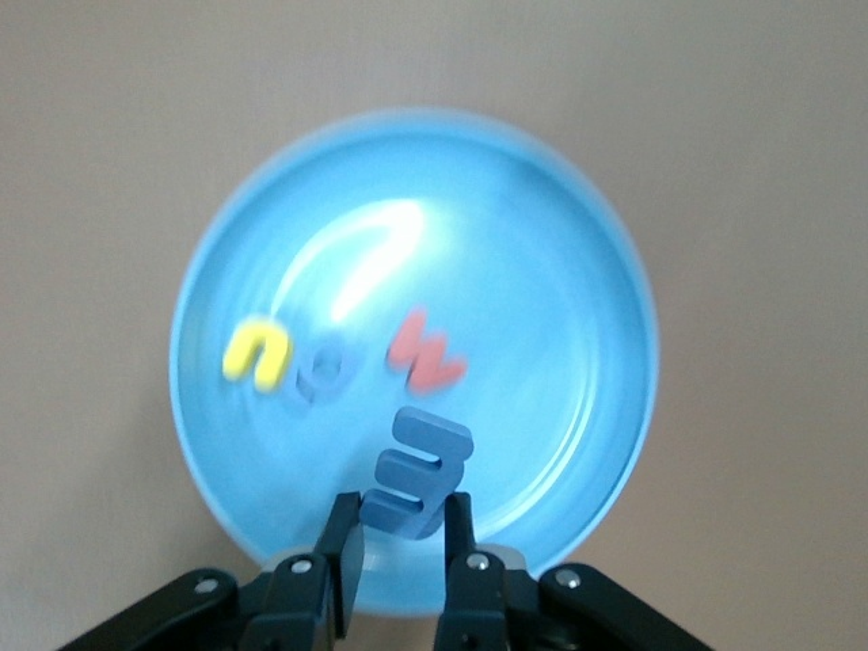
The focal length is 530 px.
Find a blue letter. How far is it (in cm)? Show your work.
Pixel: (417, 472)
Endpoints: (378, 460), (453, 491)
Apparent size = √((453 - 378)² + (491 - 460)²) = 81 px
Physical size ≈ 2.3 cm
Depth = focal length · physical size / apparent size = 530 · 2.3 / 81 = 15.0 cm
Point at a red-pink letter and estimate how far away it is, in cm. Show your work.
Pixel: (427, 350)
Endpoints: (399, 329), (446, 387)
Apparent size = √((446 - 399)² + (387 - 329)²) = 75 px
Physical size ≈ 3.2 cm
Depth = focal length · physical size / apparent size = 530 · 3.2 / 75 = 22.6 cm
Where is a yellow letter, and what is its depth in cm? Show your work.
Pixel: (274, 357)
Endpoints: (229, 342), (288, 364)
Apparent size = √((288 - 229)² + (364 - 342)²) = 63 px
Physical size ≈ 2.4 cm
Depth = focal length · physical size / apparent size = 530 · 2.4 / 63 = 20.2 cm
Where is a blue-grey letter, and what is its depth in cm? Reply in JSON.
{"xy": [322, 380], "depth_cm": 21.7}
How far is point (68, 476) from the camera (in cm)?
20.4
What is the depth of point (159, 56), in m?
0.210
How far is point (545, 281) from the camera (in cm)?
23.8
